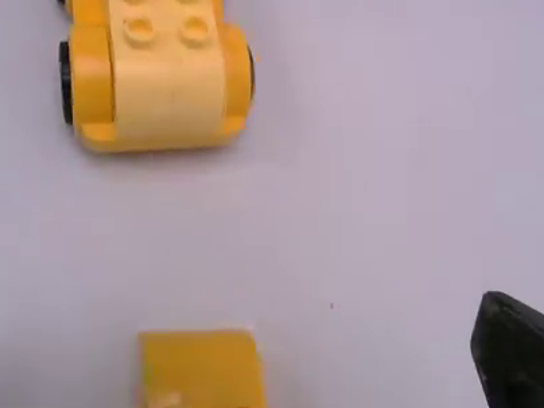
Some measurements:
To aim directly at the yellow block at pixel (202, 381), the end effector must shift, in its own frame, down.
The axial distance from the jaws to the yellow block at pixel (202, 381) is 2.1 cm.
